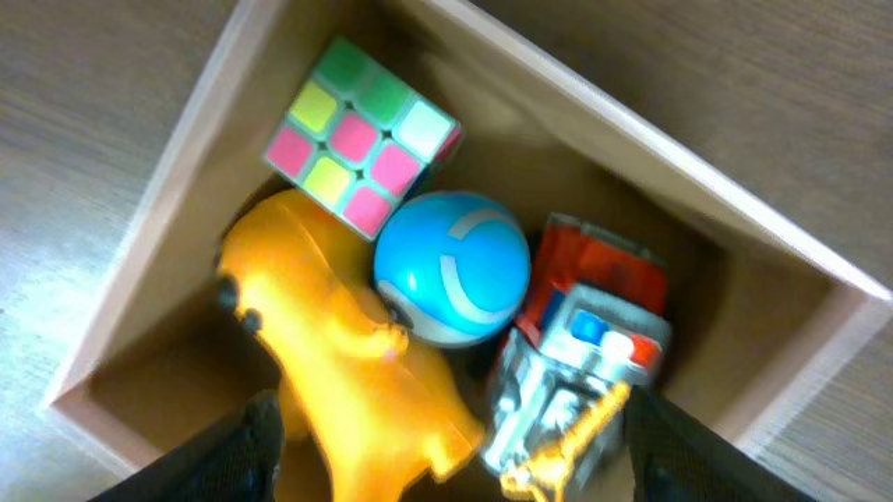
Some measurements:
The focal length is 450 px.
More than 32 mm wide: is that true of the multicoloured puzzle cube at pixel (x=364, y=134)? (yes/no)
Yes
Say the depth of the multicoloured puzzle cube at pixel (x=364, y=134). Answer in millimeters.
173 mm
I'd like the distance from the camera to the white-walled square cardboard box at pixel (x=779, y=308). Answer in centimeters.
14.3 cm
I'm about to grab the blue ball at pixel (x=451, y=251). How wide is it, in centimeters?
5.7 cm
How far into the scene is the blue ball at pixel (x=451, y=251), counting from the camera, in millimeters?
156 mm
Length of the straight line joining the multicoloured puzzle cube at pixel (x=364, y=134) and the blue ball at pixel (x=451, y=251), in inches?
2.3 in
